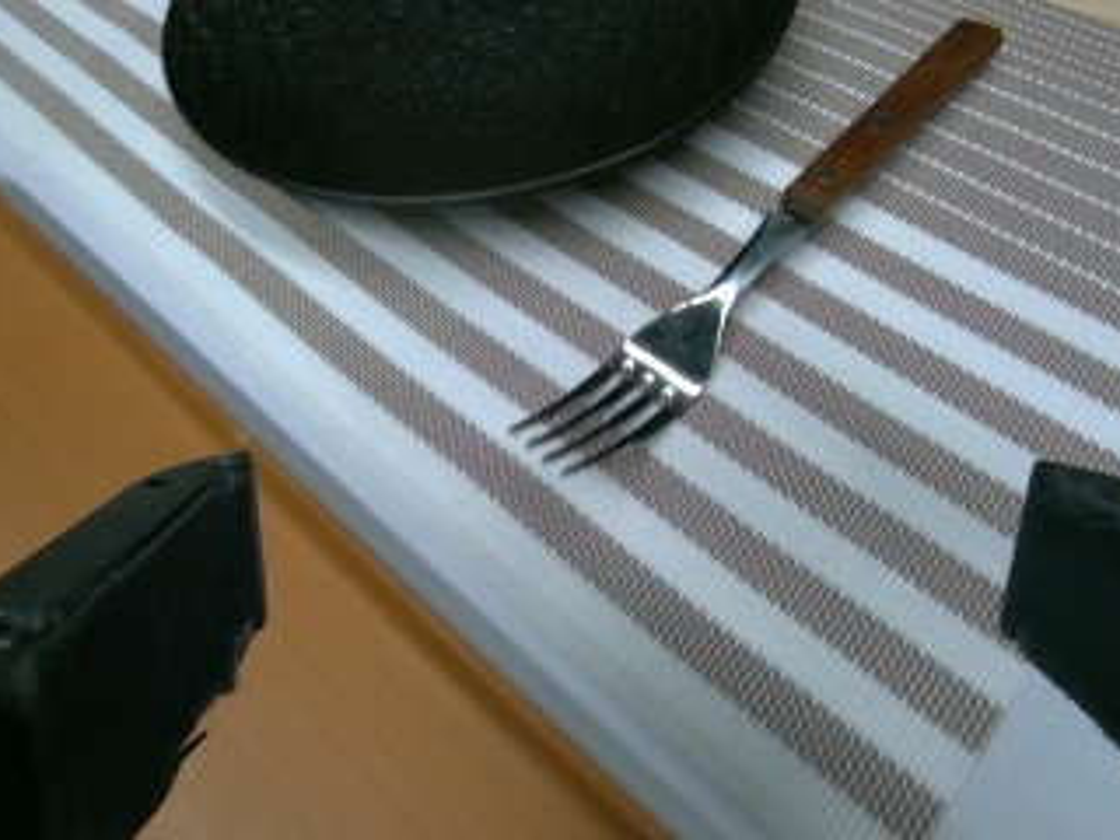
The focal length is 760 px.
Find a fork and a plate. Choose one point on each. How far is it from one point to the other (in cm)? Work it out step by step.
Fork: at (761, 246), depth: about 20.4 cm
Plate: at (470, 82), depth: about 24.7 cm
Gap in the image plane: about 10.4 cm
Depth gap = 24.7 - 20.4 = 4.3 cm
Distance = sqrt(gap in the image plane^2 + depth gap^2) = sqrt(10.4^2 + 4.3^2) = 11.3 cm
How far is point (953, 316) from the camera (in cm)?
19.7
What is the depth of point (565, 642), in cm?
16.7
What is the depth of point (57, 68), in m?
0.284
